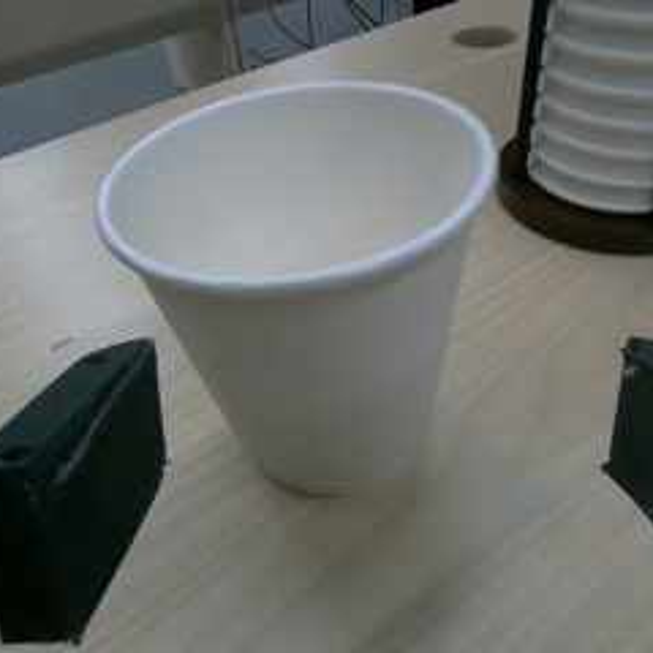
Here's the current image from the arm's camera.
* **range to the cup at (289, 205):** 17.7 cm
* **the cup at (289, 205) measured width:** 7.7 cm
